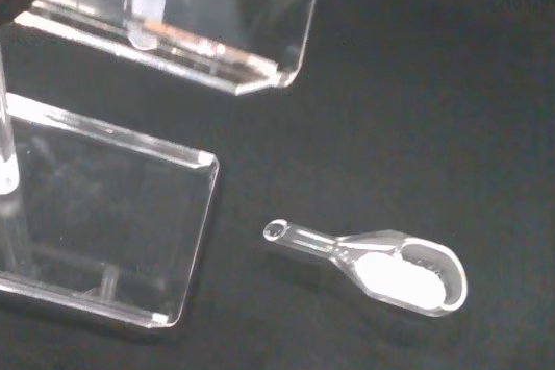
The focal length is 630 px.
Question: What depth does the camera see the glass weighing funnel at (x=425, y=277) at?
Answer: 32.8 cm.

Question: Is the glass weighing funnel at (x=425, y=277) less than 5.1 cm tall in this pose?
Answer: Yes.

